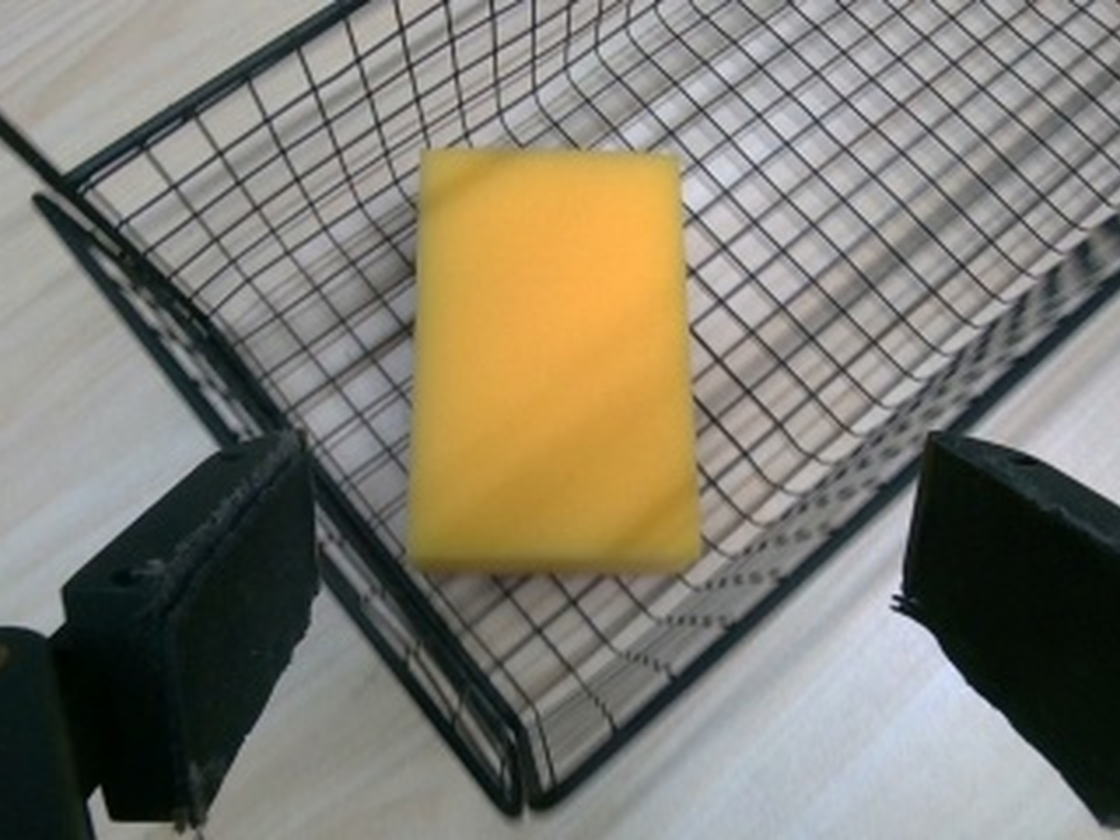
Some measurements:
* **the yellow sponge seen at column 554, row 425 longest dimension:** 106 millimeters
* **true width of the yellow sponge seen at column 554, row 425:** 66 millimeters
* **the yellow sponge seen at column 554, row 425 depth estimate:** 181 millimeters
